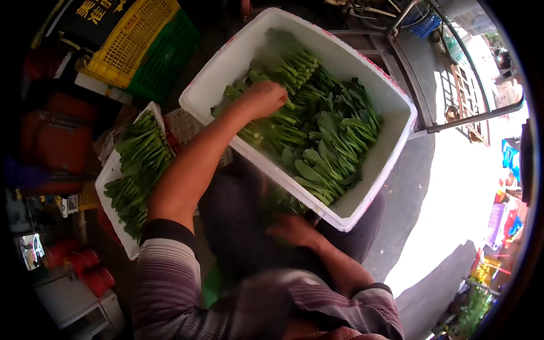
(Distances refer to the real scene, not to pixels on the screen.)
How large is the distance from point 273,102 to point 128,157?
19.99 inches

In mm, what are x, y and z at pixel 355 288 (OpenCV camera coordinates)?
(222, 318, 315)

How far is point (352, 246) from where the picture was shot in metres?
0.413

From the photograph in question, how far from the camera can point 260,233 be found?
0.423m

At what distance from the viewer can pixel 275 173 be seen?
388mm

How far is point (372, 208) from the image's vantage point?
0.426m

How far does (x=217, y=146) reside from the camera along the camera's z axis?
30.5 centimetres

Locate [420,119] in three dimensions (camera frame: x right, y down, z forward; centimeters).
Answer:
(77.8, -22.8, 60.9)

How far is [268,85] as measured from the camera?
1.153 ft

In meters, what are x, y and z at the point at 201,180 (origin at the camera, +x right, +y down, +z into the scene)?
(-0.117, 0.029, 0.290)

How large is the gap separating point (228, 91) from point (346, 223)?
0.532 meters

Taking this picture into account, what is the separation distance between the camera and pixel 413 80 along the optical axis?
1.892 feet

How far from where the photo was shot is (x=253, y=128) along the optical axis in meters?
0.536

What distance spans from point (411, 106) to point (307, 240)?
1.606 ft

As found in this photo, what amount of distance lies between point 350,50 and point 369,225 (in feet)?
1.668

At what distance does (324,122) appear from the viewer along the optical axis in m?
0.459
